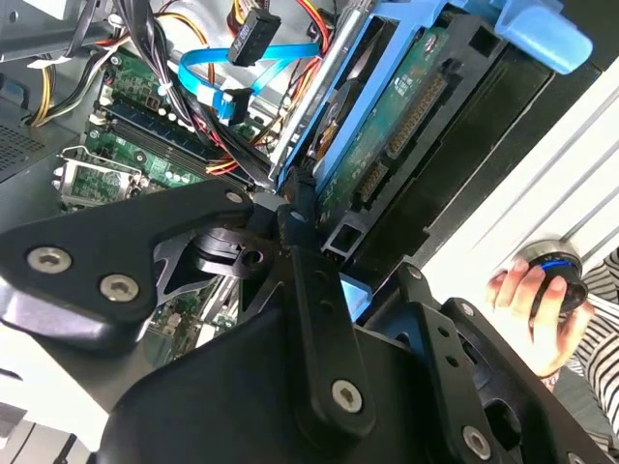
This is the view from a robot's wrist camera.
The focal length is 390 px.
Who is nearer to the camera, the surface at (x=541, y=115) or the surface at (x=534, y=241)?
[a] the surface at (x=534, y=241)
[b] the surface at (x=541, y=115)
[b] the surface at (x=541, y=115)

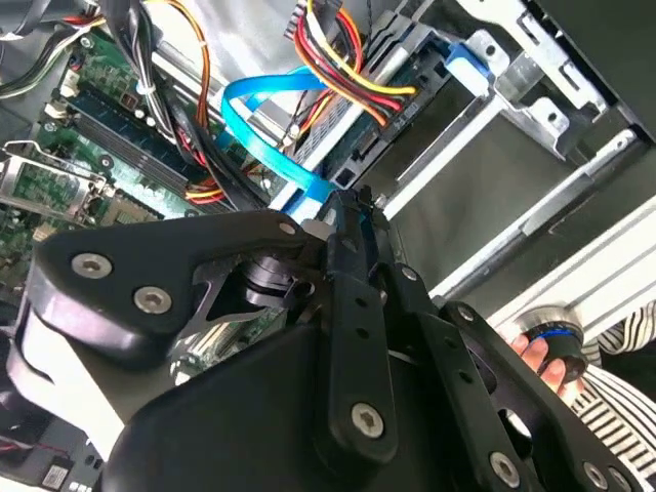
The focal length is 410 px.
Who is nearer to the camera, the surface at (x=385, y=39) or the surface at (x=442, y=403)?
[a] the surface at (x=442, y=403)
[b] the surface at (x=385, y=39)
[a] the surface at (x=442, y=403)

